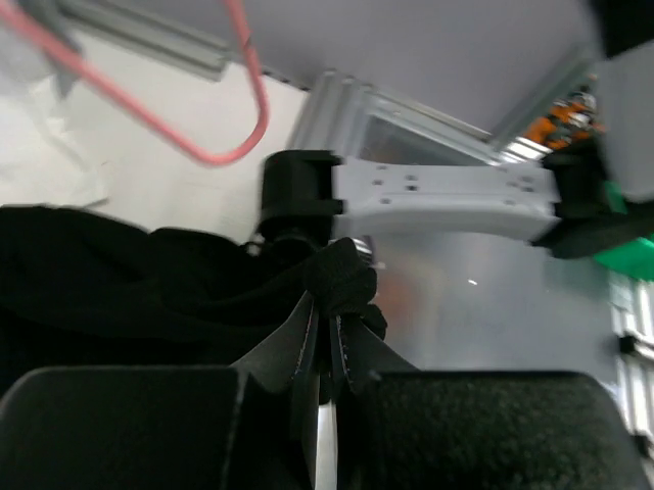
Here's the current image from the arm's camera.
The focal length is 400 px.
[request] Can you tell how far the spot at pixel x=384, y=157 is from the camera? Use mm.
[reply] 569
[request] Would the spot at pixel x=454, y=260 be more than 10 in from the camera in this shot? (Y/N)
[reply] Y
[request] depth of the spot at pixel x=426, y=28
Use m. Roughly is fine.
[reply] 0.52
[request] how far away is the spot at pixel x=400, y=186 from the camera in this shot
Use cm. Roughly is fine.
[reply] 35
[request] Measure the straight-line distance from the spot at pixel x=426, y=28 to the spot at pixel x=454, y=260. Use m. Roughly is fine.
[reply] 0.31
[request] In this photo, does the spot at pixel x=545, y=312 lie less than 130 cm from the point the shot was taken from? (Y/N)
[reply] Y
